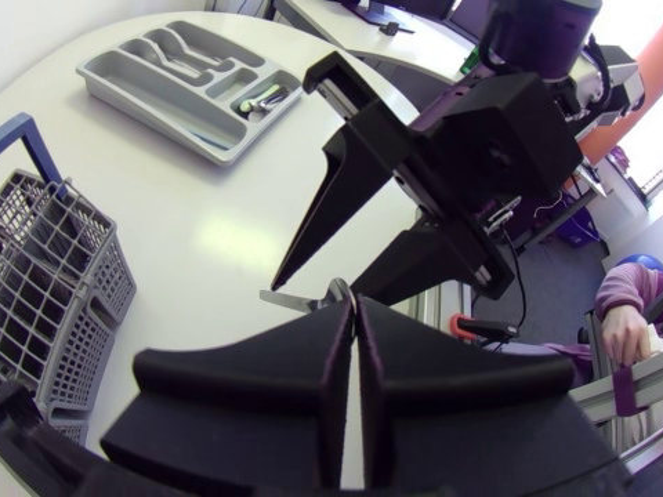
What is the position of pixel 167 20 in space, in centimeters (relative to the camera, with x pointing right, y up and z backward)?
(-44.5, 57.9, -57.0)

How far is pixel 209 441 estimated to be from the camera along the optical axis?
3.4 centimetres

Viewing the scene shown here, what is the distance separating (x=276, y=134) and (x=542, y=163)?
0.46 m

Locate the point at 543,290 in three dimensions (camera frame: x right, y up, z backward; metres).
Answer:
(1.410, -0.311, -1.743)

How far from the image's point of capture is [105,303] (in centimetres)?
21.4

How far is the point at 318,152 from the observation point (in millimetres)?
499

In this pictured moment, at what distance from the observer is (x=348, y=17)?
39.16 inches

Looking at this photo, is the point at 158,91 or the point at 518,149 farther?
the point at 158,91

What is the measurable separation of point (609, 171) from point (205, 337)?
3298 mm

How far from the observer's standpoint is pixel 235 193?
39.9 centimetres

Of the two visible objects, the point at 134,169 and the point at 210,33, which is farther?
the point at 210,33

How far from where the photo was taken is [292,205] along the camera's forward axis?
0.43 m

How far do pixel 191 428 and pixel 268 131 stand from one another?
1.650 feet

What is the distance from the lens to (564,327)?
1.65 m

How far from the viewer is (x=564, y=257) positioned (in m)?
2.10

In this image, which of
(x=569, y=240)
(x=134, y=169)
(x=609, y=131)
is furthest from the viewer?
(x=569, y=240)

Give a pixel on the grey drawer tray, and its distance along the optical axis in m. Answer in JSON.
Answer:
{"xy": [134, 86], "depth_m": 0.416}

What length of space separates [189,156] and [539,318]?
6.510 feet
